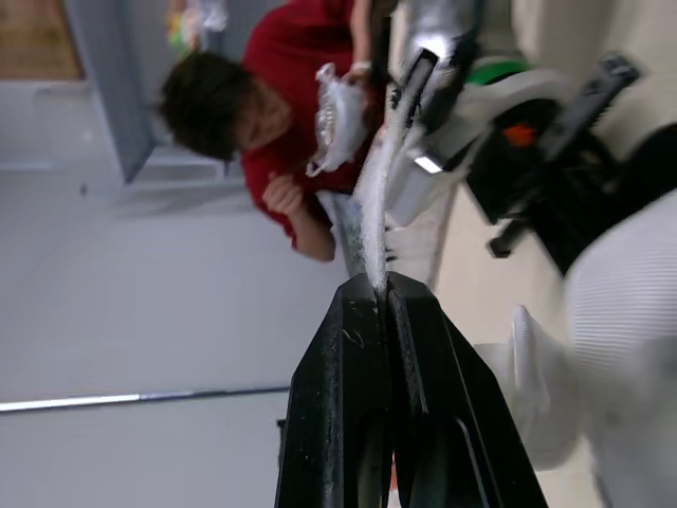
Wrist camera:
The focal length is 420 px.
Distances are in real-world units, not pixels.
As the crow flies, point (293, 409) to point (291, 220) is 92.1 cm.
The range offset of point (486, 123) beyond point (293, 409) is 12.3 cm.
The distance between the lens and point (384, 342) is 6.8 cm.
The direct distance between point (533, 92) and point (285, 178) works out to 77.6 cm.
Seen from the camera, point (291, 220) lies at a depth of 96.8 cm.
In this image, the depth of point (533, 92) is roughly 18.5 cm.
